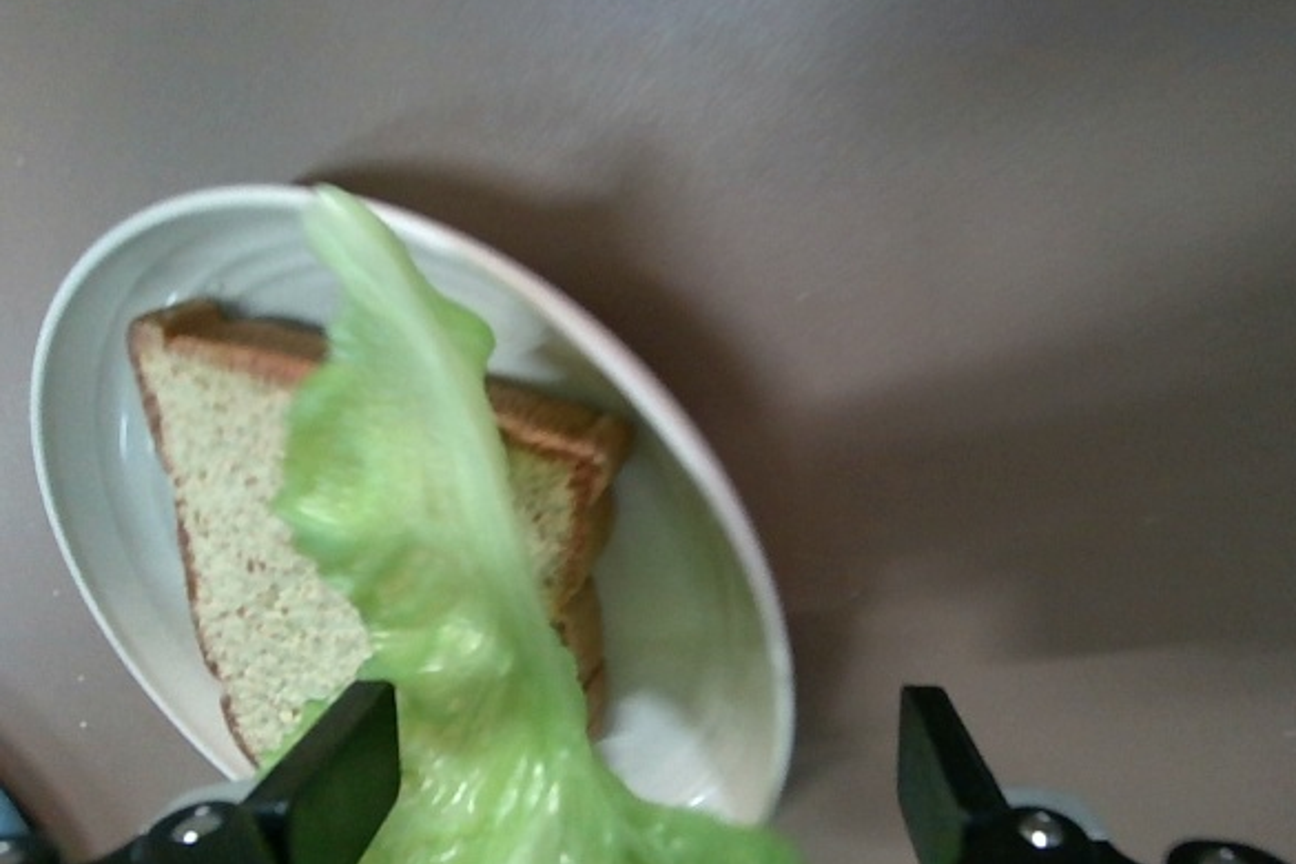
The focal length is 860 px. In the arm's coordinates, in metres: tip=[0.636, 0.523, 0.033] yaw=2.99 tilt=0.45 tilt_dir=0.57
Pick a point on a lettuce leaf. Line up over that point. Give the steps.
Lettuce leaf: pixel (515, 823)
Spot straight below the gripper: (657, 705)
Gap right in the image ≈ -0.015 m
Gap up in the image ≈ -0.004 m
Image right, in the arm's axes = (cos(yaw), sin(yaw)) = (cos(2.99), sin(2.99)) = (-0.989, 0.151)
Image up, in the arm's axes = (-sin(yaw), cos(yaw)) = (-0.151, -0.989)
Move = gap right × image right + gap up × image up = -0.015 × (-0.989, 0.151) + (-0.004) × (-0.151, -0.989) = (0.015, 0.002) m
Goal = tip + move = (0.636, 0.523) + (0.015, 0.002) = (0.651, 0.525) m
Length of the move = √(0.015² + 0.002²) = 0.015 m
Lined up already (within 0.02 m)? 0.015 < 0.02, so yes
